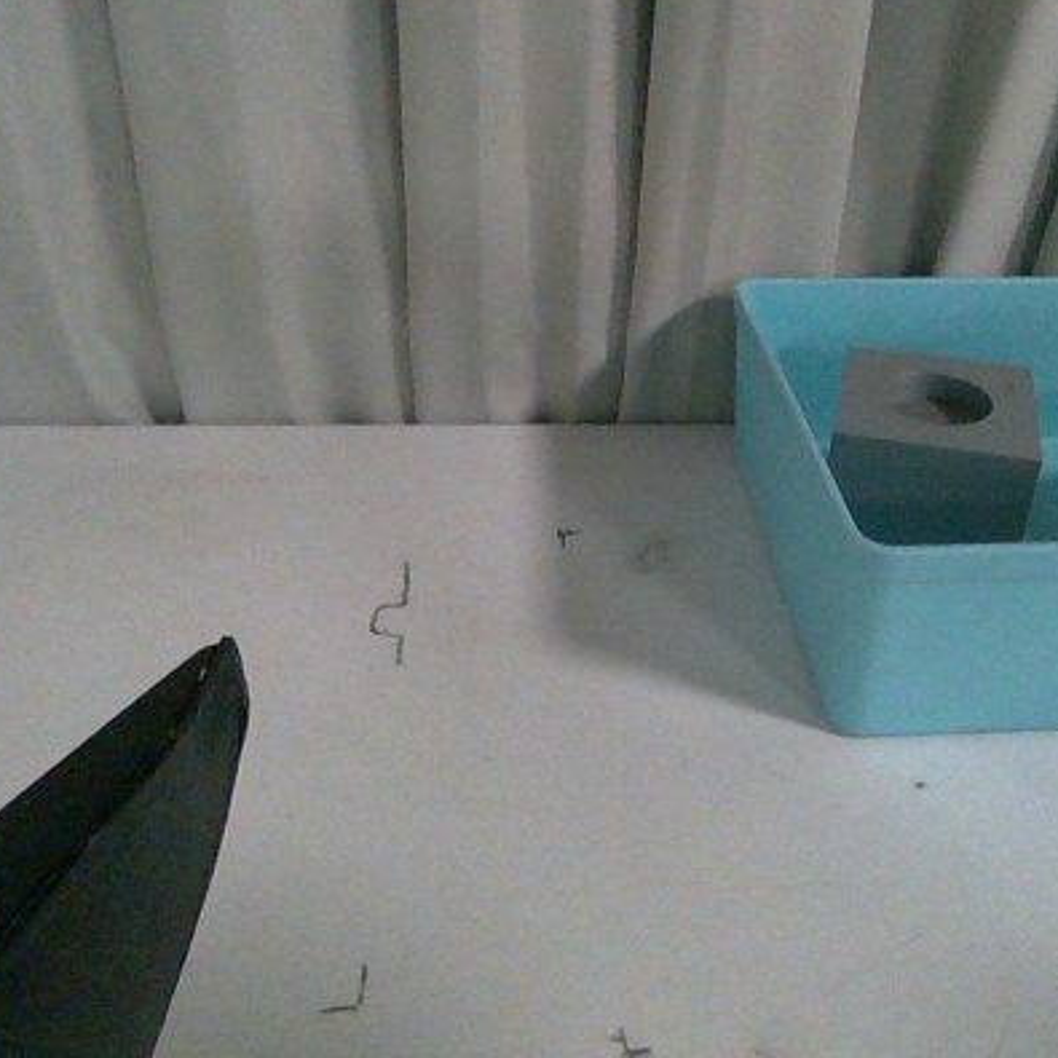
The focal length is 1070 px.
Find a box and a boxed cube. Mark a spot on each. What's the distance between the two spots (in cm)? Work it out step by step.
Box: at (922, 636), depth ~ 39.7 cm
Boxed cube: at (933, 443), depth ~ 46.8 cm
Gap in the image plane ~ 7.6 cm
Depth gap = 46.8 - 39.7 = 7.1 cm
Distance = sqrt(gap in the image plane**2 + depth gap**2) = sqrt(7.6**2 + 7.1**2) = 10.4 cm
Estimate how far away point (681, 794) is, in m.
0.41
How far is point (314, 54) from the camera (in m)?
0.50
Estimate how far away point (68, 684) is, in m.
0.45
